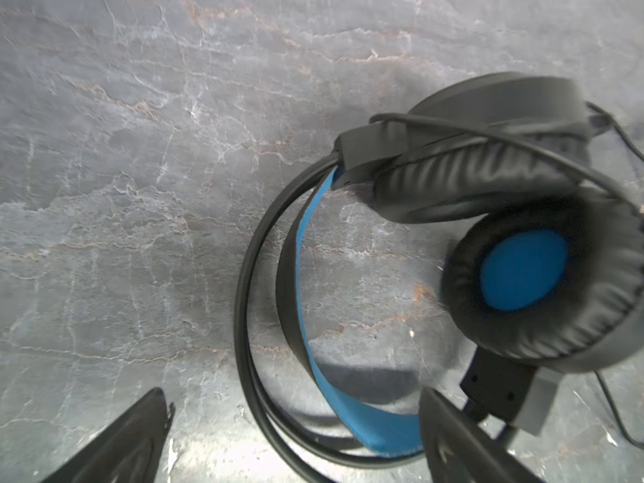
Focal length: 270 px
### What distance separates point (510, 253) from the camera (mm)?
174 mm

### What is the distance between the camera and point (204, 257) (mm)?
151 mm

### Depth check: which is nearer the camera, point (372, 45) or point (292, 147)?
Point (292, 147)

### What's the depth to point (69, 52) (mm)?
137 mm

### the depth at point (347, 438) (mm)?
171 mm

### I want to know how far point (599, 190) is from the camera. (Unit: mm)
147 mm

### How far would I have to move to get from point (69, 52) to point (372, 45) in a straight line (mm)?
204 mm

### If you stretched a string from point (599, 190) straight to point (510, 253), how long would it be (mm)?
47 mm

